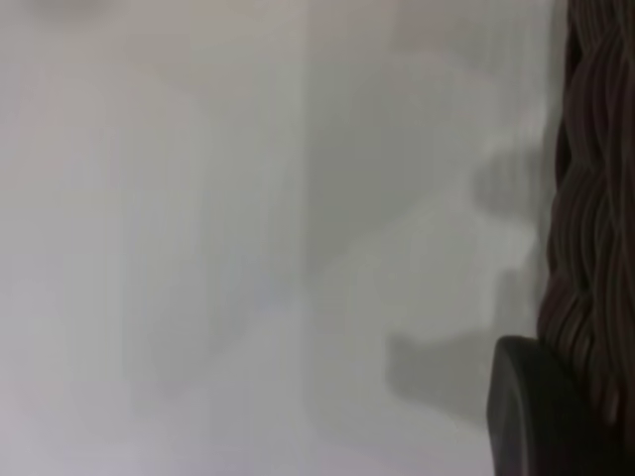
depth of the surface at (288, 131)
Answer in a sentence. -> Along the camera's viewing axis, the surface at (288, 131) is 25.9 cm out.
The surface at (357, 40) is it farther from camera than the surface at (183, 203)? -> No.
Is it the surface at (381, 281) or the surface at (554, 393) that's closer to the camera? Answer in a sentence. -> In the depth comparison of the surface at (381, 281) and the surface at (554, 393), the closer one is the surface at (554, 393).
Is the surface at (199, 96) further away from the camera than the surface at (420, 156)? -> Yes.
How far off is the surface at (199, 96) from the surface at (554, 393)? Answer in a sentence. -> Taking depth into account, the surface at (554, 393) and the surface at (199, 96) are 21.4 cm apart.
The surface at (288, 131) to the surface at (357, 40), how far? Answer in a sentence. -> From the surface at (288, 131) to the surface at (357, 40) it is 4.6 cm.
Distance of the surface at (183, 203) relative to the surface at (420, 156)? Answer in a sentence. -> The 3D distance between the surface at (420, 156) and the surface at (183, 203) comes to 11.2 cm.
